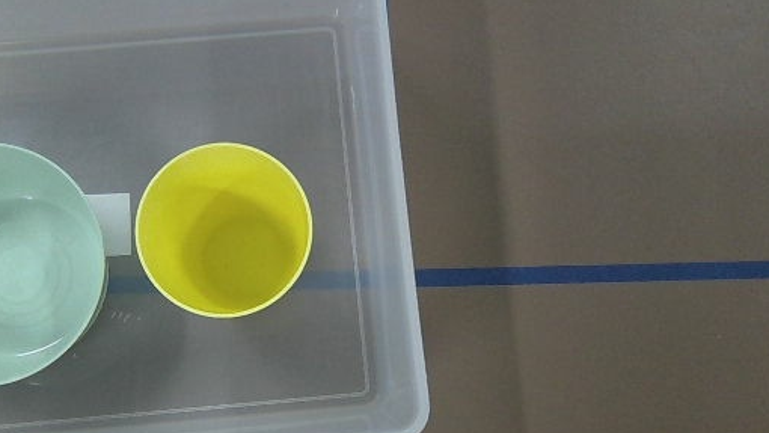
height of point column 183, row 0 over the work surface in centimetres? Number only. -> 1.8
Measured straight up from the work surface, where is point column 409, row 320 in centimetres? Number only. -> 9.8
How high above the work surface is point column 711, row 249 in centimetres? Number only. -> 0.0
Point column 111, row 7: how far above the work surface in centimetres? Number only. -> 1.6
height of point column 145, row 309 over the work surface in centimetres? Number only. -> 0.0
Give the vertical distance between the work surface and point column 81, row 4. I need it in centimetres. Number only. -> 2.3
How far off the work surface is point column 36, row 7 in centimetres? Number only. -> 2.2
